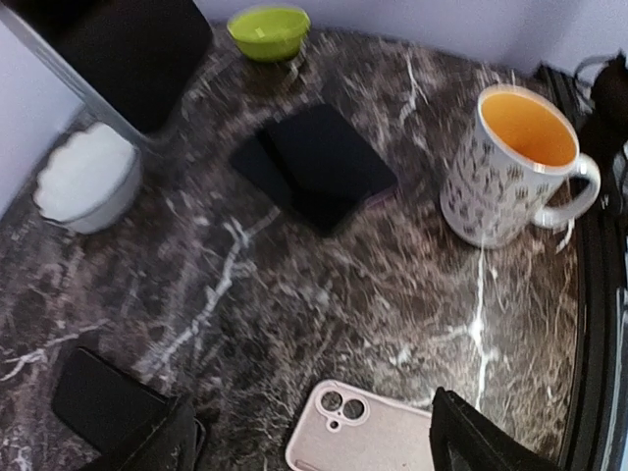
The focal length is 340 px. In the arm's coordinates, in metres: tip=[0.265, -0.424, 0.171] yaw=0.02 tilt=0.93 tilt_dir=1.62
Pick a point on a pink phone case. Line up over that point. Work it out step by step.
Pink phone case: at (387, 439)
Spot straight below the gripper: (320, 411)
Gap right in the picture: about 0.050 m
Gap up in the picture: about -0.024 m
Picture right, in the arm's axes = (cos(yaw), sin(yaw)) = (cos(0.02), sin(0.02)) = (1.000, 0.020)
Picture up, in the arm's axes = (-sin(yaw), cos(yaw)) = (-0.020, 1.000)
Move = gap right * picture right + gap up * picture up = 0.050 * (1.000, 0.020) + (-0.024) * (-0.020, 1.000) = (0.050, -0.023) m
Goal = tip + move = (0.265, -0.424) + (0.050, -0.023) = (0.315, -0.447) m
Distance to move = sqrt(0.050^2 + (-0.023)^2) = 0.055 m
Already lined up (within 0.02 m)? 0.055 >= 0.02, so no
